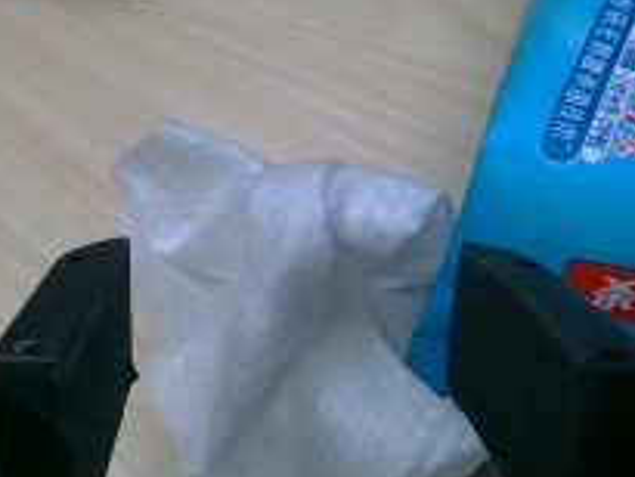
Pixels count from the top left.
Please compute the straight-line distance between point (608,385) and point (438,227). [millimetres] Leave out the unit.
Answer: 37
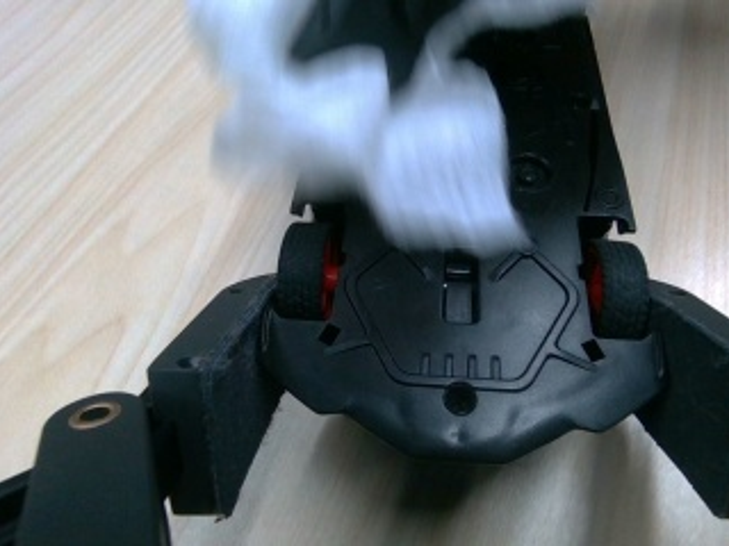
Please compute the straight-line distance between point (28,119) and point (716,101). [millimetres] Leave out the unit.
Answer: 247
